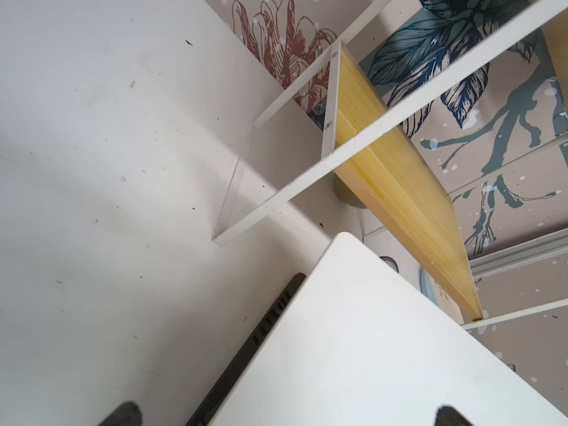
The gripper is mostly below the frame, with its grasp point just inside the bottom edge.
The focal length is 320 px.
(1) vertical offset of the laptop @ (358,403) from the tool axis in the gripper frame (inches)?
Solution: Down 3.3 inches.
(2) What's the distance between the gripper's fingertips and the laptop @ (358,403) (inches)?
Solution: Around 4.6 inches.
